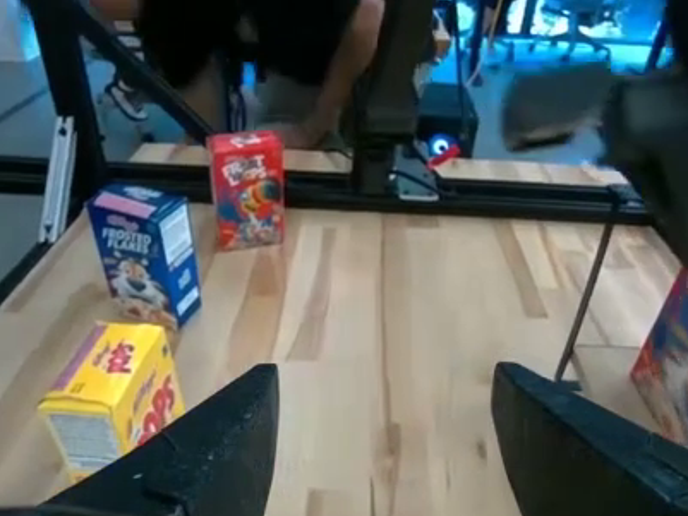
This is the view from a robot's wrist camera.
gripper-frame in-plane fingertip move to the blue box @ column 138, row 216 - 0.183 meters to the left; 0.042 meters down.
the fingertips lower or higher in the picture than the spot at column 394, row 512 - Higher.
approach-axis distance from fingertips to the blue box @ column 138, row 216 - 0.351 meters.
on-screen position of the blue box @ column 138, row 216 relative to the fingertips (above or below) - Above.
